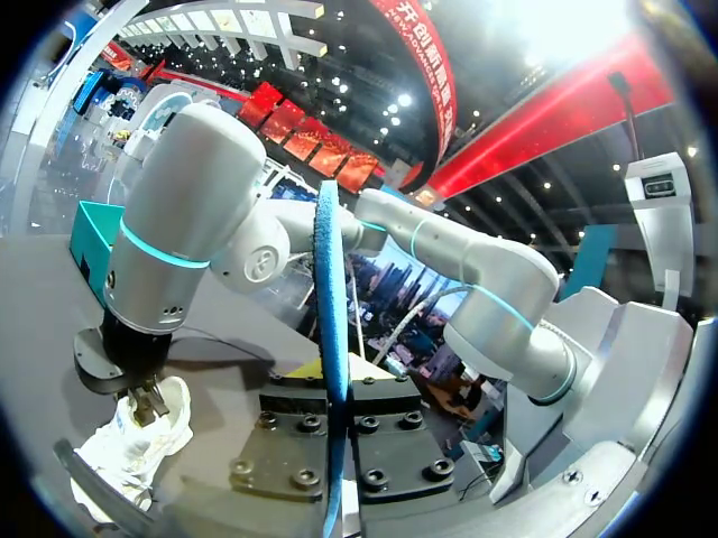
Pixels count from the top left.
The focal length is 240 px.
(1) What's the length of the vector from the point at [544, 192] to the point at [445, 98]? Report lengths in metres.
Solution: 3.41 m
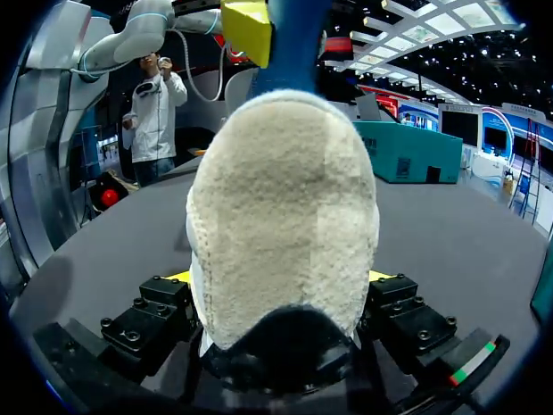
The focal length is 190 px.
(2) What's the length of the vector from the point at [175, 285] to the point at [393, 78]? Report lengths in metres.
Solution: 6.89 m
